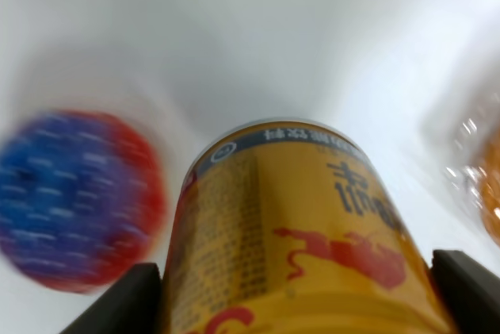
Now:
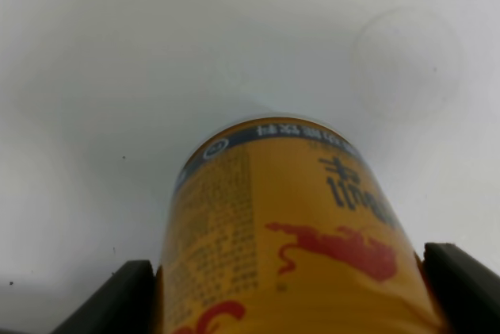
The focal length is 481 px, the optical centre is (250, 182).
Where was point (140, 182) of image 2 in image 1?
out of view
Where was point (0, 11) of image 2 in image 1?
out of view
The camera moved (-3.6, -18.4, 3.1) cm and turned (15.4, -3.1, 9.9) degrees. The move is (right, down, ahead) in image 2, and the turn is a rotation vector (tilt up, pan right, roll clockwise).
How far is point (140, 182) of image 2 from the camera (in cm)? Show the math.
In image 1: out of view, so can't triangulate
Estimated depth ≈ 17.8 cm
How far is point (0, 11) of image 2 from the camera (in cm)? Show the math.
In image 1: out of view, so can't triangulate
Estimated depth ≈ 17.4 cm
